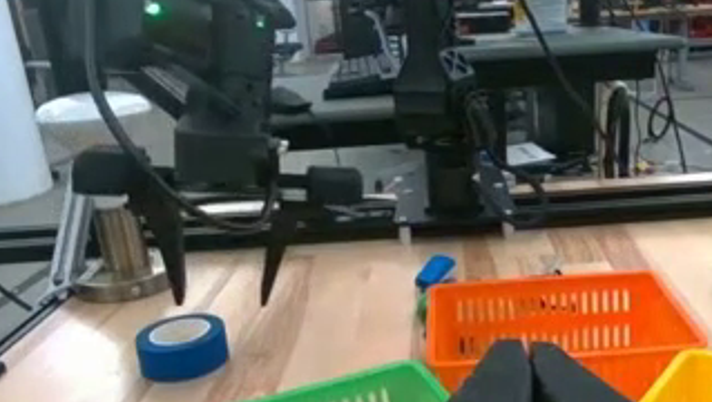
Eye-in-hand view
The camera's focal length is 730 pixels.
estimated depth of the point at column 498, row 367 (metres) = 0.090
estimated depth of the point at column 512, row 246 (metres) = 0.698
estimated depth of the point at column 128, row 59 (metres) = 0.459
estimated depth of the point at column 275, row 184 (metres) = 0.506
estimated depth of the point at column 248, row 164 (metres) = 0.479
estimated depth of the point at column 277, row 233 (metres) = 0.518
